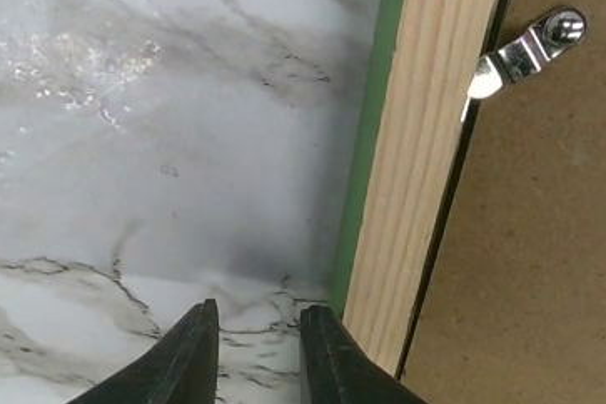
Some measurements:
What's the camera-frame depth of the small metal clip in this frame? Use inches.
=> 5.1
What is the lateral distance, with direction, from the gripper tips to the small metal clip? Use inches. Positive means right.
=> +2.4
